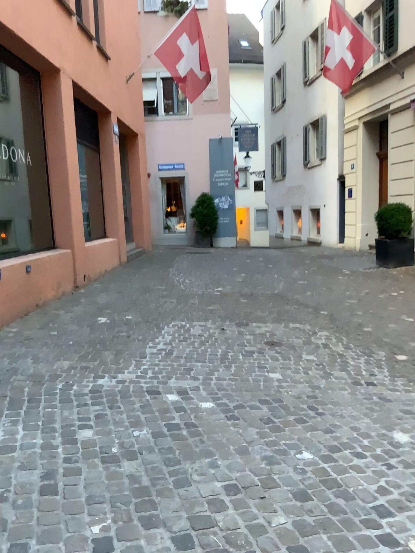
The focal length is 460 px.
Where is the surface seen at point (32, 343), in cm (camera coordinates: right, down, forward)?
(-159, 67, 421)

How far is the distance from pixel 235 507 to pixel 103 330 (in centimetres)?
299

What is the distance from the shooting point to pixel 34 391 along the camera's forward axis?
10.3 ft

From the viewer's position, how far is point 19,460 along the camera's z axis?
7.45 feet

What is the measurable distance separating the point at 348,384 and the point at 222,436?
1362 millimetres

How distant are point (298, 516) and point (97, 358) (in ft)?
7.62

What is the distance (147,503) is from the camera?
2010mm

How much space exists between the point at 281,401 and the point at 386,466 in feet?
2.93

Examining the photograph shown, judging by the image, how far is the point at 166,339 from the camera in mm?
4543

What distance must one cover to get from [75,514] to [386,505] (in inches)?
54.1

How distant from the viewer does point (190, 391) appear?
331 centimetres

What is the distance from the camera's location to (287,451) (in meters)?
2.52

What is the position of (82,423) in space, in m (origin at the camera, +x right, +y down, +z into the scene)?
(-0.73, 0.90, 2.70)

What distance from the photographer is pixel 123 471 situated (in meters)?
2.24

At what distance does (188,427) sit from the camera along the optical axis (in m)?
2.75

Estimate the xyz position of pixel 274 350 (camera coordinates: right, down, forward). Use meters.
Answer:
(0.64, 0.75, 4.35)

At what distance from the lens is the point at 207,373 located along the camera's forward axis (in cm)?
368
